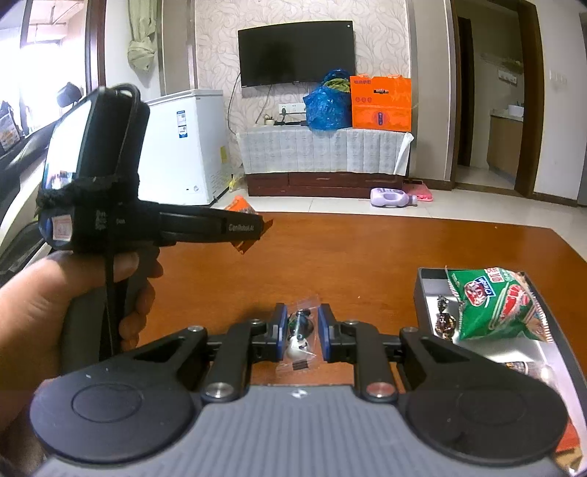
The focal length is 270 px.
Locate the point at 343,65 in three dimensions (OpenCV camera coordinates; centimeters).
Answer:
(36.5, -147.3, 186.1)

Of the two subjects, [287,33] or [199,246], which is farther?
[287,33]

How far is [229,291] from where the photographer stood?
380mm

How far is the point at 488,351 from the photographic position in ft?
0.779

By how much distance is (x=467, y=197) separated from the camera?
204.0 centimetres

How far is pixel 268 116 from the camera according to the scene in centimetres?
222.5

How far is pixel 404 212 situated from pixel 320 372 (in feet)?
5.571

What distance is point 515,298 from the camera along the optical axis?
215 millimetres

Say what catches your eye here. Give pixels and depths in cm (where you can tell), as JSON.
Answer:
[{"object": "green snack bag", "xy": [492, 305], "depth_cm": 22.2}, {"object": "grey box", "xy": [426, 294]}, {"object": "small clear-wrapped candy", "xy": [299, 339]}, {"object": "orange packet", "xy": [240, 206]}]

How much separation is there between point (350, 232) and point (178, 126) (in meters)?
1.755

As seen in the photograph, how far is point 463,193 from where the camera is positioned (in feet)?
6.934

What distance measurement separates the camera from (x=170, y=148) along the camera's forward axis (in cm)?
180.2

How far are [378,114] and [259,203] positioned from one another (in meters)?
1.093

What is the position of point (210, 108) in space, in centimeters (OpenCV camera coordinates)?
(-69.2, -107.5, 185.7)

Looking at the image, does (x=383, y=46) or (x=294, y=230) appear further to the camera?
(x=383, y=46)

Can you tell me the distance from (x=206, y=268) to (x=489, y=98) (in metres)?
4.060

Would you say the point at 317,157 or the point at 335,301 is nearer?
the point at 335,301

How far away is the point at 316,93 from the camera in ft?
5.575
